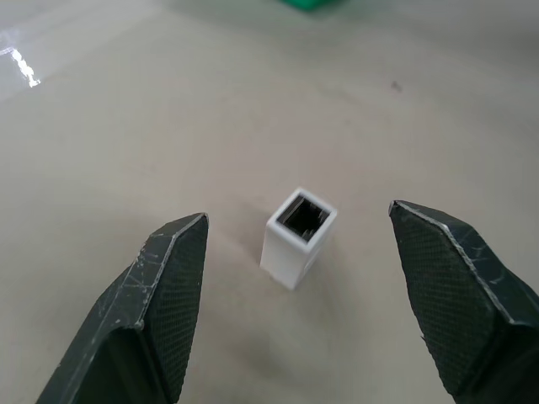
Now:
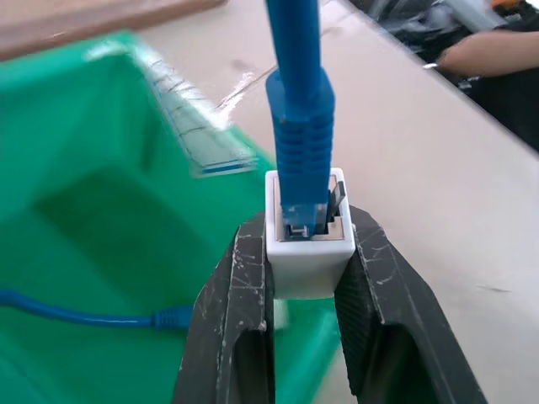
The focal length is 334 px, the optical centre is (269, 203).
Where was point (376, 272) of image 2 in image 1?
on the gripper
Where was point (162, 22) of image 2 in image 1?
out of view
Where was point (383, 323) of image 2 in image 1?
on the gripper
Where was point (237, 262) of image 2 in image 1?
on the gripper
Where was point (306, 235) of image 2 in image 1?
moved
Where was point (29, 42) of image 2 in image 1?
out of view
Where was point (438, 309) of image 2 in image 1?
on the gripper
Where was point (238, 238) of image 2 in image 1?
on the gripper
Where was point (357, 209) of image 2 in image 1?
on the gripper
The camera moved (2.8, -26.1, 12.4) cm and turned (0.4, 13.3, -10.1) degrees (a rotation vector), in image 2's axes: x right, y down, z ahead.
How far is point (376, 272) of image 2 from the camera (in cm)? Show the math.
Same point in image 1: it moves with the camera, so can't triangulate
Depth by eye ≈ 6.5 cm
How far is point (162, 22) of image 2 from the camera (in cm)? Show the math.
Same point in image 1: out of view, so can't triangulate
Depth by eye ≈ 29.6 cm
